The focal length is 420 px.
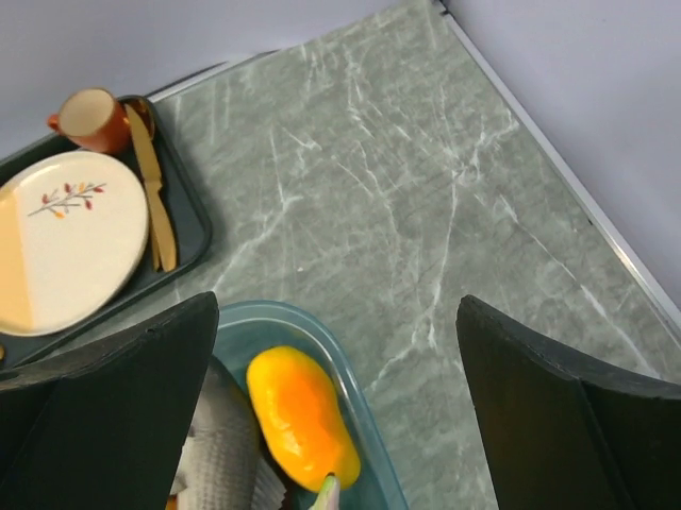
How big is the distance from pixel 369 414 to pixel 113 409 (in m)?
0.29

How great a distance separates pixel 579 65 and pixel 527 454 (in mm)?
399

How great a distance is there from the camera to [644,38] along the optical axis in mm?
308

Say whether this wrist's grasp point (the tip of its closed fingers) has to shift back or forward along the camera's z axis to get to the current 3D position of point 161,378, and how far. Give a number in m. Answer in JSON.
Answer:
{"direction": "back", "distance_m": 0.041}

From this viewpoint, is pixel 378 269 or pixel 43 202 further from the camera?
pixel 43 202

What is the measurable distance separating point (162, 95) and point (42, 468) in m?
0.52

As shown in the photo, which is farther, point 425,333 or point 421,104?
point 421,104

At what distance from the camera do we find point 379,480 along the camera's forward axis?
0.33 m

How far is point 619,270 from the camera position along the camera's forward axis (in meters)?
0.37

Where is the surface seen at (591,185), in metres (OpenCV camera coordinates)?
(0.237, -0.066, 0.406)

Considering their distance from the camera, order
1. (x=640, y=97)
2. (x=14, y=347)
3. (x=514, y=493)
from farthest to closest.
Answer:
(x=14, y=347) → (x=640, y=97) → (x=514, y=493)

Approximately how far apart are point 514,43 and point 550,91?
0.07 meters

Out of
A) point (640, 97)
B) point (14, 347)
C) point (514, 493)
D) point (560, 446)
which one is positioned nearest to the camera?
point (560, 446)

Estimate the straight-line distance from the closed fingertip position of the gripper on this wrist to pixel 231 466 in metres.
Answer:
0.21

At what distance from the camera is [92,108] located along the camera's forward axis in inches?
17.20

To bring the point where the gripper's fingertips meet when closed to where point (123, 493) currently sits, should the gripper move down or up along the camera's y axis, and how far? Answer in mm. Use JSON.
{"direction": "down", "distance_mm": 35}

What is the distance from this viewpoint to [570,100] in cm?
40.5

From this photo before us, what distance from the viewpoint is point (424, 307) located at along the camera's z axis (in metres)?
0.38

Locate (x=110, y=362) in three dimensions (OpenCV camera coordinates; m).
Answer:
(-0.050, 0.023, 0.086)

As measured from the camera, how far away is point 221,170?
457mm

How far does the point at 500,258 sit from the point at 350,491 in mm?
238

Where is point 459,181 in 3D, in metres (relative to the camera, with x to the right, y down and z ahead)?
(0.110, -0.072, 0.417)

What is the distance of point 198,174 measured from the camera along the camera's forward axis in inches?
18.06

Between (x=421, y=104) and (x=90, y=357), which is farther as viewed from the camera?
(x=421, y=104)

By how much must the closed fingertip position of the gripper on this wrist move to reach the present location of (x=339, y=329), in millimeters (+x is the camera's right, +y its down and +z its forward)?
(-3, 51, 231)

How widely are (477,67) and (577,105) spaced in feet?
0.39

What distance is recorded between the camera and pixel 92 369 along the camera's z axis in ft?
0.27
